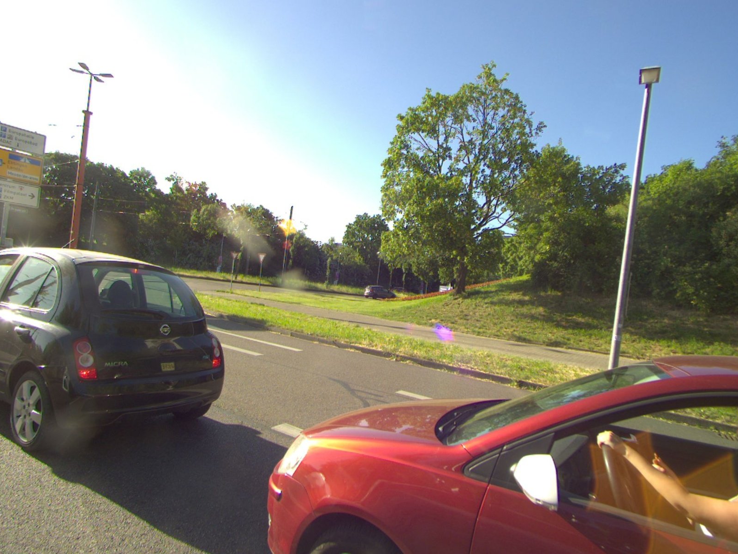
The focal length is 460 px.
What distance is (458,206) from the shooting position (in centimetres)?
2221

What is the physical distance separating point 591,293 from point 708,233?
4792mm

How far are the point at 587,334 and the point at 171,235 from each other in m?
67.9

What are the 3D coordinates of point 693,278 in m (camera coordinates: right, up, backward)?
(12.11, -0.05, -17.70)

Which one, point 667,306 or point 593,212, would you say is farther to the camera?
point 593,212

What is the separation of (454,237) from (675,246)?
8.75 meters

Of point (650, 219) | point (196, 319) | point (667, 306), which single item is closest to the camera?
point (196, 319)

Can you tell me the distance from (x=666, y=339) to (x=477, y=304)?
8247mm

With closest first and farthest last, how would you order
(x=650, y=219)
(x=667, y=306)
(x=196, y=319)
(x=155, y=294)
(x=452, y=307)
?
(x=155, y=294)
(x=196, y=319)
(x=667, y=306)
(x=650, y=219)
(x=452, y=307)

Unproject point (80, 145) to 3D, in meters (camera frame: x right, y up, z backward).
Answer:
(-18.49, 8.12, -28.49)

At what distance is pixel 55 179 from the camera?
61.5 m

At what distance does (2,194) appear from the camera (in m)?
19.2

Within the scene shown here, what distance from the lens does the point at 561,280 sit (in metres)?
21.4

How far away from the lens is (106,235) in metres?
63.3

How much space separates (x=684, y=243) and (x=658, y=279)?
89.2 inches

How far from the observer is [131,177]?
234 feet

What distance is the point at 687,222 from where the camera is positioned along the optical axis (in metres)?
20.5

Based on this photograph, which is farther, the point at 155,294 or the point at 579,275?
the point at 579,275

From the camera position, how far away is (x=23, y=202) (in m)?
19.8

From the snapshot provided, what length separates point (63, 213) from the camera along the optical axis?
197ft

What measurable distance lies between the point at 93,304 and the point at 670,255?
67.3 feet

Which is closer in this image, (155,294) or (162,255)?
(155,294)

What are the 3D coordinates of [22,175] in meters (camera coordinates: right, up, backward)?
(-15.52, 4.38, -19.72)
